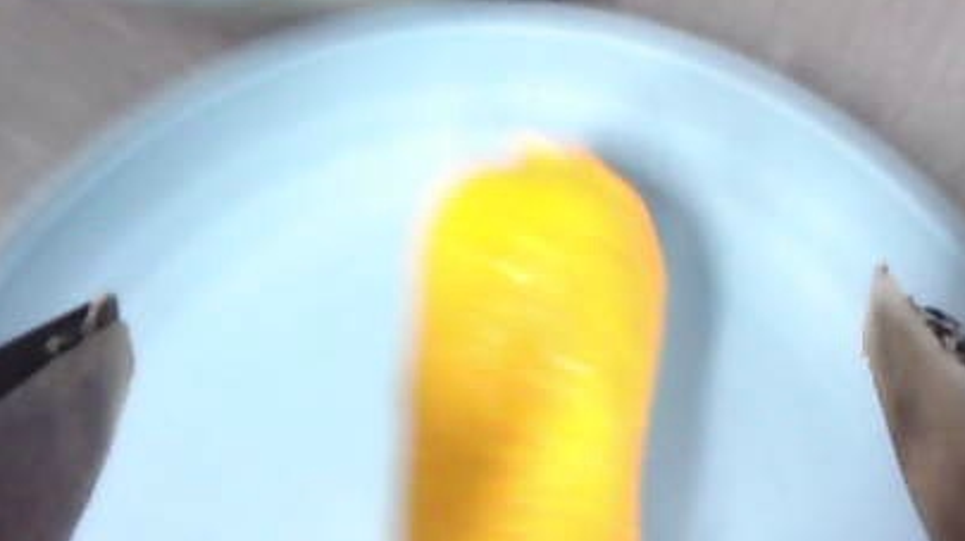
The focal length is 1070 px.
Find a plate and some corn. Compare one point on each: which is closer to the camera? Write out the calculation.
Plate: at (229, 268), depth ≈ 21.1 cm
Corn: at (534, 384), depth ≈ 16.9 cm
Compare the depths: 16.9 < 21.1
Answer: corn
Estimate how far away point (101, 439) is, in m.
0.113
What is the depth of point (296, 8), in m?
0.204
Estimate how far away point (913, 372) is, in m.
0.114
